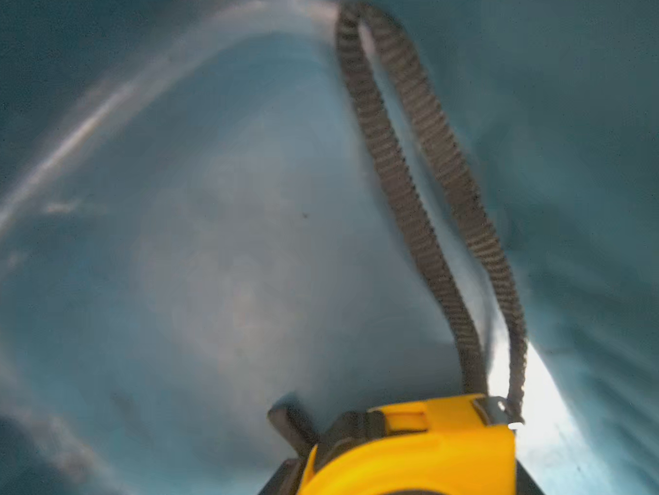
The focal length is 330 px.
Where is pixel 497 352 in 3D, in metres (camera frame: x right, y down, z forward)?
(0.049, 0.028, 0.086)

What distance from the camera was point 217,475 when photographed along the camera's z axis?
107 millimetres

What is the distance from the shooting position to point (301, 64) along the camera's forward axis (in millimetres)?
78

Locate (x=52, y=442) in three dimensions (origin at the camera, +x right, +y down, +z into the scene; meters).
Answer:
(-0.078, 0.053, 0.101)

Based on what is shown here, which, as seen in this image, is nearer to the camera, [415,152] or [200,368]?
[415,152]

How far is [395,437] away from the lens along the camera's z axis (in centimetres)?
6.7

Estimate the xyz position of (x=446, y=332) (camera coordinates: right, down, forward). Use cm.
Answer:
(3.3, 2.3, 8.7)

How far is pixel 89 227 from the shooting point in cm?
9.6

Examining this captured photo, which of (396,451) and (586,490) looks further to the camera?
(586,490)

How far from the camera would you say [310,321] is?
9.4 cm

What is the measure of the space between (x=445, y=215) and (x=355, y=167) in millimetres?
26

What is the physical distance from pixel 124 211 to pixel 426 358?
0.090 metres

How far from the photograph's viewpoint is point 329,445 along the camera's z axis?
0.074m

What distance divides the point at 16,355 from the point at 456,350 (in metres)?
0.122

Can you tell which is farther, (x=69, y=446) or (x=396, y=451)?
(x=69, y=446)

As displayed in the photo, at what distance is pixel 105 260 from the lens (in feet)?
0.320

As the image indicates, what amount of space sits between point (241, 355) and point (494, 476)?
73 mm

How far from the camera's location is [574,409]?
8.4 cm

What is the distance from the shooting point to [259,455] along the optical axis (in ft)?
0.342

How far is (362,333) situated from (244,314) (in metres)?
0.034
